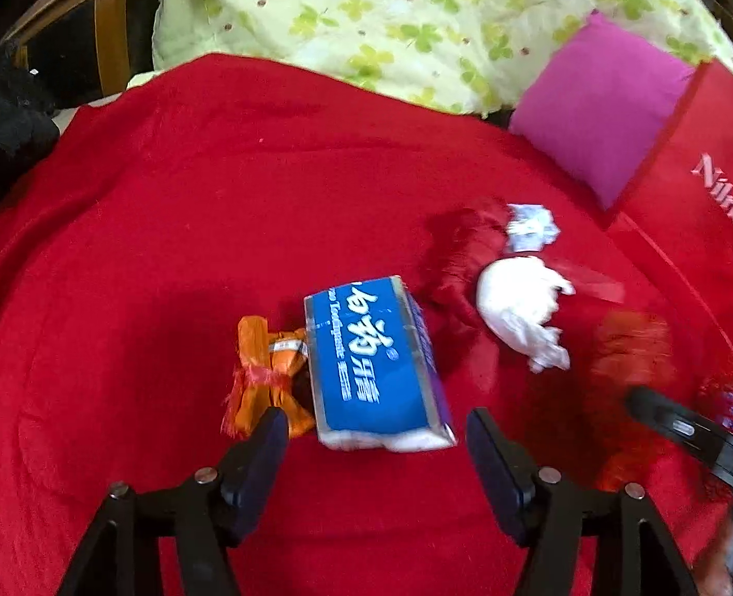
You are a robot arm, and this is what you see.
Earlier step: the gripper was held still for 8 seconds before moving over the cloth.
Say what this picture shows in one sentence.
A blue toothpaste box and several crumpled or tied bundles lie on a red cloth, with black gripper jaws at the bottom of the view.
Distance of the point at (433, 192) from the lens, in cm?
about 30.7 centimeters
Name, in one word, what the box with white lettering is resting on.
Cloth
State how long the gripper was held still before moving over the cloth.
The gripper was held still for 8 seconds.
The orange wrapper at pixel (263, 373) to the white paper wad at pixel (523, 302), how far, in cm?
about 15.4 centimeters
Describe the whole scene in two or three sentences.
A red cloth covers most of the view, holding a blue toothpaste box, an orange bundle tied with red, and crumpled red, white and pale blue items. Behind it are a pink cushion and a pale fabric with a green and yellow floral print. Black gripper jaws reach in from the bottom, and another dark tool tip enters from the right.
